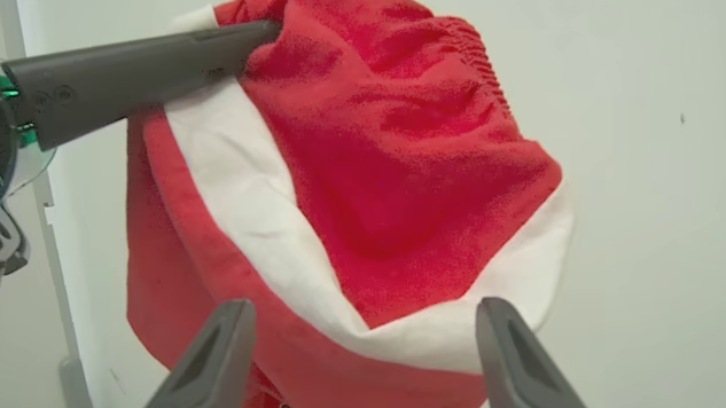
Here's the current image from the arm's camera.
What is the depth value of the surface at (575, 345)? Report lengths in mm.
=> 576 mm.
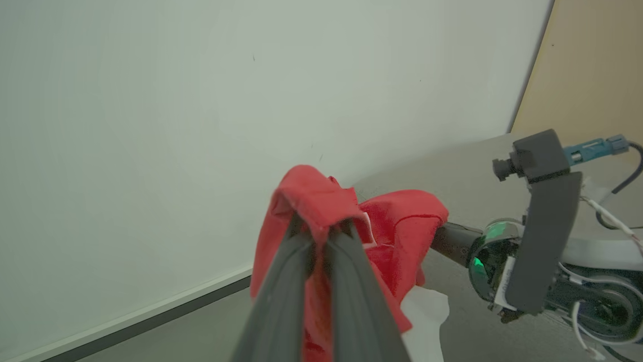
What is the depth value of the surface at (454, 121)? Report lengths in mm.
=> 1055 mm.
